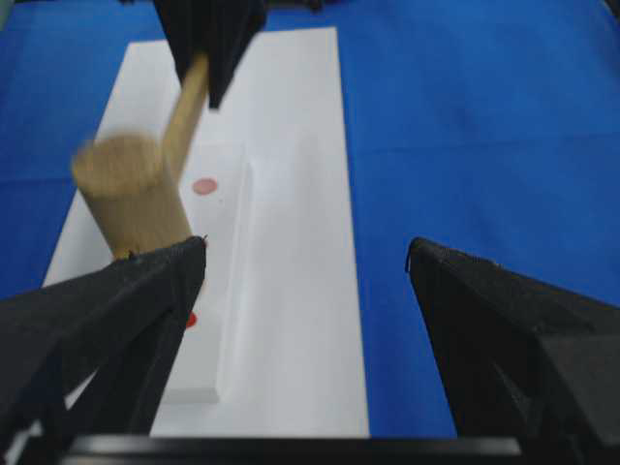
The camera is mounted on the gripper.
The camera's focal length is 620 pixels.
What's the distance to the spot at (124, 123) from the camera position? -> ~56.5 cm
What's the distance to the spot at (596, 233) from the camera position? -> ~43.9 cm
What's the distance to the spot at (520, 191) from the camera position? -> ~47.4 cm
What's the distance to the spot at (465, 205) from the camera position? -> ~46.7 cm
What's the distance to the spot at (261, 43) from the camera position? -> ~64.2 cm
